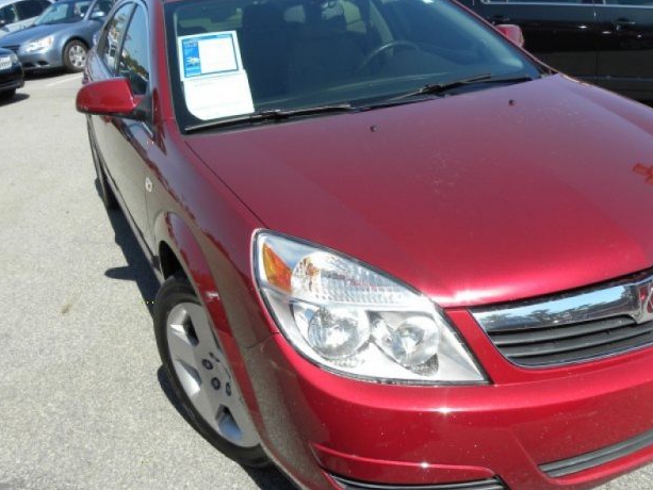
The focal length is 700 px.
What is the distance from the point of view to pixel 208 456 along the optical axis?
8.35 feet

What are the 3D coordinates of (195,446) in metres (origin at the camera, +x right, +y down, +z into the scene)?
(-0.49, 0.75, 2.60)

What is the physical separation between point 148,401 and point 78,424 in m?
0.28

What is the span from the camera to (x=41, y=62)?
1316 centimetres

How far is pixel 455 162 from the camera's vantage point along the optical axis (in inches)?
87.3

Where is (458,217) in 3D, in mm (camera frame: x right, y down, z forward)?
(366, -75, 1917)

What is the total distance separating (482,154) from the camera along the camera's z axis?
2.25m

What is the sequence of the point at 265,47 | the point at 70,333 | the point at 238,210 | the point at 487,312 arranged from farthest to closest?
the point at 70,333
the point at 265,47
the point at 238,210
the point at 487,312

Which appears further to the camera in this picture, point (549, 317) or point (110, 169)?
point (110, 169)

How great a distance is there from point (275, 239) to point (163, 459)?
3.68ft

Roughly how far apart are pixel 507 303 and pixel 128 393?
6.12ft

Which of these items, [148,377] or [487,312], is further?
[148,377]

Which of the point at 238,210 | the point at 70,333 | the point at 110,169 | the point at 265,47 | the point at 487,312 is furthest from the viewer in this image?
the point at 110,169

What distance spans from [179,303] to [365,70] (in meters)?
1.25

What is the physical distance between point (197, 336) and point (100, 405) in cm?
77

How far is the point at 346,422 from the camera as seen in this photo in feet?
5.53

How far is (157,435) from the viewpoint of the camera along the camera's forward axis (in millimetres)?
2685

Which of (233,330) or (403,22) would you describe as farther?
(403,22)

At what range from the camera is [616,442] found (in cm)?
178

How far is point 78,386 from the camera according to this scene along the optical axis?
10.1 feet

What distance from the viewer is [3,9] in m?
15.5

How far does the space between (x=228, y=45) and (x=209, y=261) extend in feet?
3.79

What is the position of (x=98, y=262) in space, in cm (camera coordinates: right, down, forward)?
(-142, 11, 441)
